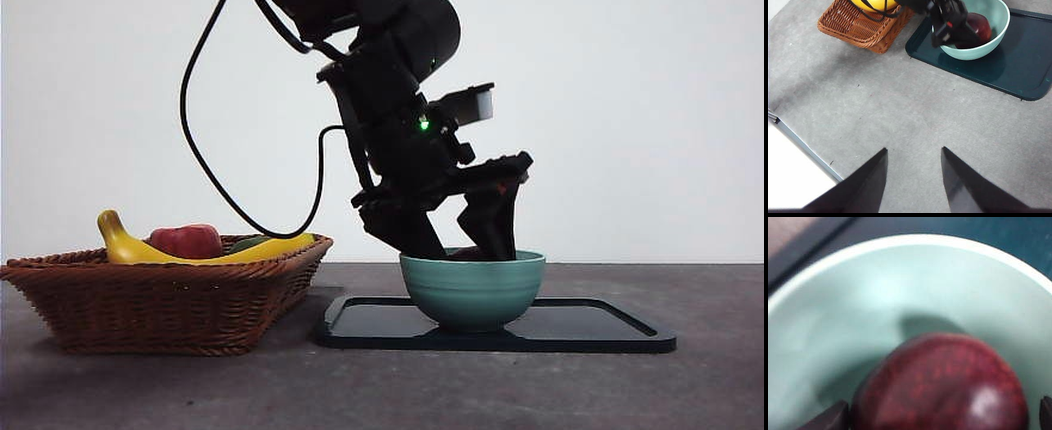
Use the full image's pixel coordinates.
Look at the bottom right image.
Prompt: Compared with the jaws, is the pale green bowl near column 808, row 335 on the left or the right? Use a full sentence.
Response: The pale green bowl near column 808, row 335 is positioned to the gripper's left.

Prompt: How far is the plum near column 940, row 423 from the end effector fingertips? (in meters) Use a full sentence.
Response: Right now, the plum near column 940, row 423 is 0.026 meters from the gripper tips.

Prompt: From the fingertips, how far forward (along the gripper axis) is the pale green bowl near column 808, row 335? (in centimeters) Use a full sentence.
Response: Counting only the direction the gripper points, the pale green bowl near column 808, row 335 is ahead of the jaw tips by 1.8 centimeters.

